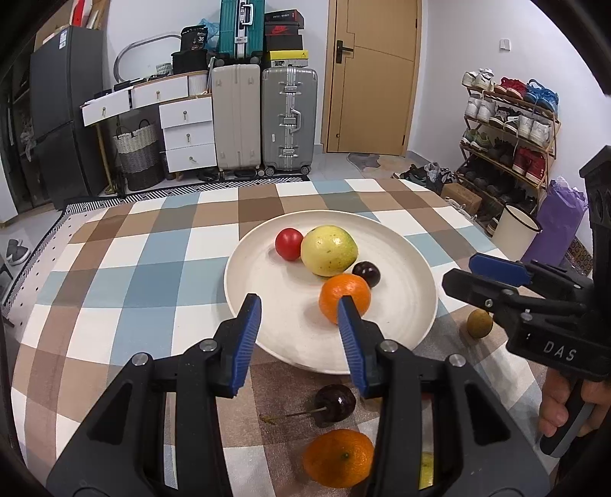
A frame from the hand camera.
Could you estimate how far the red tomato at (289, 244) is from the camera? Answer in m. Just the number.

0.267

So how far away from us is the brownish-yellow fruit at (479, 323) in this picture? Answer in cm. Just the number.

18.6

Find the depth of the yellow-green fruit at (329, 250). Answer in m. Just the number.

0.234

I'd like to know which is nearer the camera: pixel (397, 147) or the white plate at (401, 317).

white plate at (401, 317)

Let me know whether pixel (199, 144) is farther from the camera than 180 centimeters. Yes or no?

No

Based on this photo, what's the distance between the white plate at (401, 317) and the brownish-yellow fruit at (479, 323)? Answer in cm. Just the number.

9.5

